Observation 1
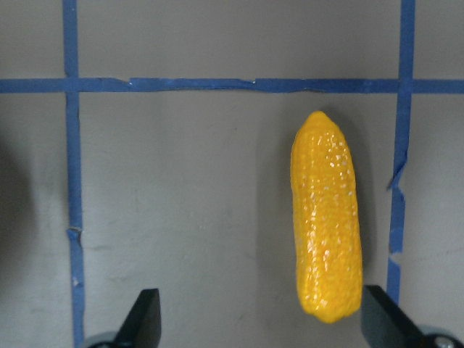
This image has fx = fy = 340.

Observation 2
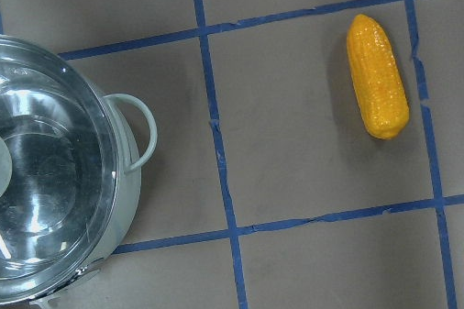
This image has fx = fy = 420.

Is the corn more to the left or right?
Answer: right
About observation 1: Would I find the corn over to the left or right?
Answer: right
